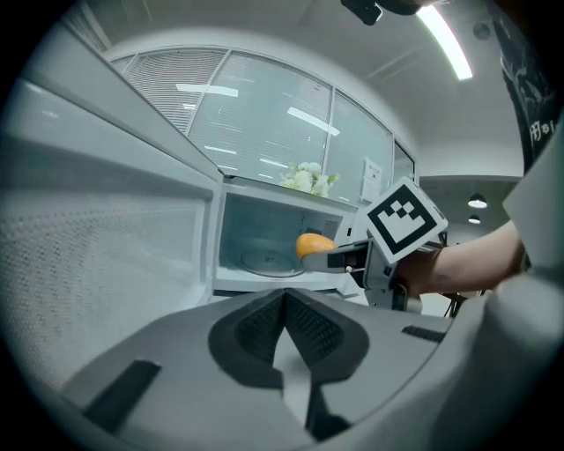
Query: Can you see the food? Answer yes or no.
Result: yes
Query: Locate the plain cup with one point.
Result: not in the image
